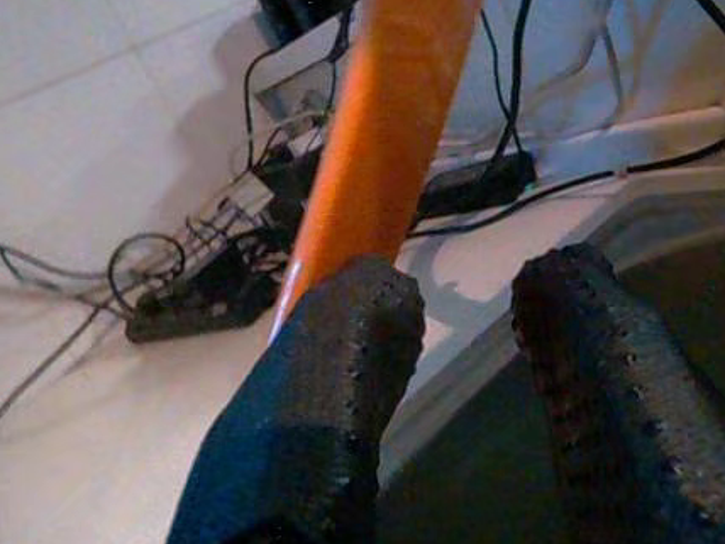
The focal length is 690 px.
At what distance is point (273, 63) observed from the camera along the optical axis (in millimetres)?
903

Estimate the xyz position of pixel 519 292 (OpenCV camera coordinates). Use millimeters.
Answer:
(24, 3, 101)

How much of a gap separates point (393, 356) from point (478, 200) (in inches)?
22.33

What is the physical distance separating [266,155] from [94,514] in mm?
526

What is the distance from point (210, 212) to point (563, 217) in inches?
20.68

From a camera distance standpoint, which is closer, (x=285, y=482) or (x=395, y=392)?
(x=285, y=482)

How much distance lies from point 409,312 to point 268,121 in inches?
35.95

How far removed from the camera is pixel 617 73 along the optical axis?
20.05 inches

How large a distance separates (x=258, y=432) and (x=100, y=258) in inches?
34.32

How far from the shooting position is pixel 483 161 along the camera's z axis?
65.1cm

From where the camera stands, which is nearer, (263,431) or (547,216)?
(263,431)

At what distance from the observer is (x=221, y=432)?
0.068 metres

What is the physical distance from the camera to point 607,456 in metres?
0.066

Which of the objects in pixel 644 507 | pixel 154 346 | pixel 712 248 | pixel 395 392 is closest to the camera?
pixel 644 507

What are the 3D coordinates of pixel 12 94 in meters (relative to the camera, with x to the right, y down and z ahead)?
(-0.423, -0.217, 0.824)

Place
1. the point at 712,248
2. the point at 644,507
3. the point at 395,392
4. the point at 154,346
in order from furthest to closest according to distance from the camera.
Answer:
the point at 154,346 → the point at 712,248 → the point at 395,392 → the point at 644,507

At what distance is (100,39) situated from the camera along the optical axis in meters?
0.864

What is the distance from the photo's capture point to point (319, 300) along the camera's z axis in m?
0.086

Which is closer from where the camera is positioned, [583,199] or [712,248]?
[712,248]

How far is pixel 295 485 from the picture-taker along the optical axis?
0.199 ft

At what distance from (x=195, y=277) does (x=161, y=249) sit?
0.660 feet

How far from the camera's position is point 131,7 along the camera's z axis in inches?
34.54

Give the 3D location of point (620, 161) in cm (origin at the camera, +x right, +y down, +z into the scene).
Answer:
(21.4, -9.2, 53.4)
